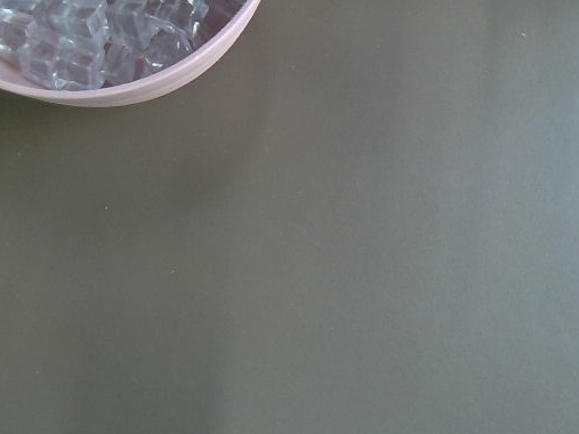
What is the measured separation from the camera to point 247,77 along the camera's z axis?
334mm

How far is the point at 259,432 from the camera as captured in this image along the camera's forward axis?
314 mm

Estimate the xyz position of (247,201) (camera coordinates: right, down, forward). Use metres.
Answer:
(-0.026, -0.010, 0.327)

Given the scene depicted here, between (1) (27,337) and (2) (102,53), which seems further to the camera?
(1) (27,337)

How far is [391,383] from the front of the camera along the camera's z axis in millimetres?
320

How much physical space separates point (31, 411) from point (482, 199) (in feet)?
1.00

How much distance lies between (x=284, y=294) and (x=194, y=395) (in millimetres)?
82

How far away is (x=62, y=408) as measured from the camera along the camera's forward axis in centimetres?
31.0

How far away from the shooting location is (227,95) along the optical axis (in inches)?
13.08

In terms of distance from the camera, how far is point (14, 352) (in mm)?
312

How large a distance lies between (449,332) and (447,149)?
0.11 meters

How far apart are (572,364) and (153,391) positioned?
253 millimetres

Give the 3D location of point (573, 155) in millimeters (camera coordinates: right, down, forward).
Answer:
(176, -38, 338)

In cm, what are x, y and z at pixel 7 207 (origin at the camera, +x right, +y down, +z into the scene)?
(-17.5, -0.6, 32.0)

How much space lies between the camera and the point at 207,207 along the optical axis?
0.33 meters

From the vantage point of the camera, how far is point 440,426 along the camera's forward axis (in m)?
0.32

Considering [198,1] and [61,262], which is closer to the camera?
[198,1]

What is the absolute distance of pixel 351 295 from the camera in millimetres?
324

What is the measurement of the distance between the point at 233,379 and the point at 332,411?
63 mm

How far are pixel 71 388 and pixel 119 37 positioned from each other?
0.21 metres
